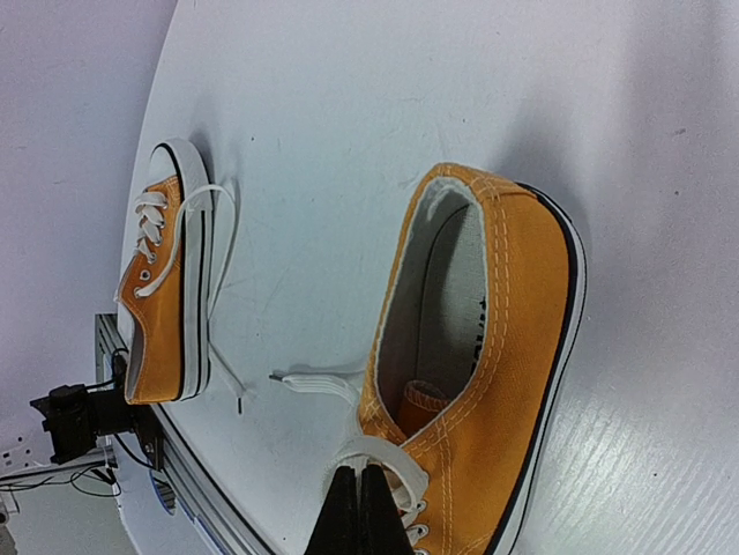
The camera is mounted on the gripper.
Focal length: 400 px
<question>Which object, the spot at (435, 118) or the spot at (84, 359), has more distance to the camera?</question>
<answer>spot at (84, 359)</answer>
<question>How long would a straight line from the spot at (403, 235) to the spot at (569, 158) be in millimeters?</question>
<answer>86</answer>
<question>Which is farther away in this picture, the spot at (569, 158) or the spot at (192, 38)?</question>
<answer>spot at (192, 38)</answer>
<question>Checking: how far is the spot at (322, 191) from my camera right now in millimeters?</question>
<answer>239</answer>
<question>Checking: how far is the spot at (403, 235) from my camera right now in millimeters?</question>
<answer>116</answer>
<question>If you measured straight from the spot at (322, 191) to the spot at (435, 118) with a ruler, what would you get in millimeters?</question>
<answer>86</answer>
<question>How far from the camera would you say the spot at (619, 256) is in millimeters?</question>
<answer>131</answer>
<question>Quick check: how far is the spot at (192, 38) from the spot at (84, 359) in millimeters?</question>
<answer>549</answer>
